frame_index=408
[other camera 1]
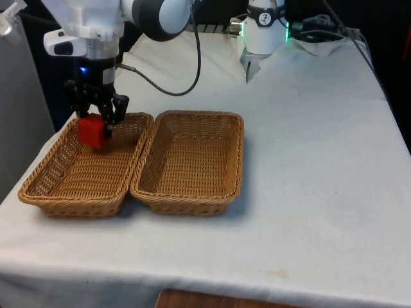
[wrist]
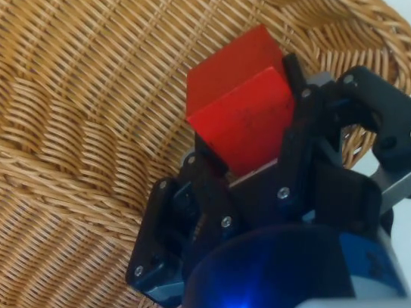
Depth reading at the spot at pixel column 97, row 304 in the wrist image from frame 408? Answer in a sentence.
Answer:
I'd estimate 0.40 metres.
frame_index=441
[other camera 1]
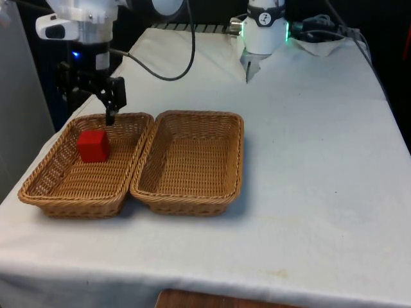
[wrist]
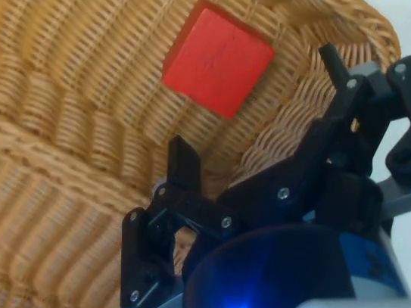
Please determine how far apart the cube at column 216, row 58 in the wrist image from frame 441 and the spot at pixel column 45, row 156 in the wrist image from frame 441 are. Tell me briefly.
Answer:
roughly 0.13 metres
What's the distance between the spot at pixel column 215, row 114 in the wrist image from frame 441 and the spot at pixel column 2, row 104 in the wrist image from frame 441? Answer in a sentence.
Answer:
It's about 0.15 metres.
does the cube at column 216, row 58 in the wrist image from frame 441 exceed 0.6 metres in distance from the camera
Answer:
No
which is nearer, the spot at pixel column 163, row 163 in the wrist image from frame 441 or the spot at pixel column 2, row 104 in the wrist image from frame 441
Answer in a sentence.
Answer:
Pretty sure it's the spot at pixel column 2, row 104 in the wrist image from frame 441.
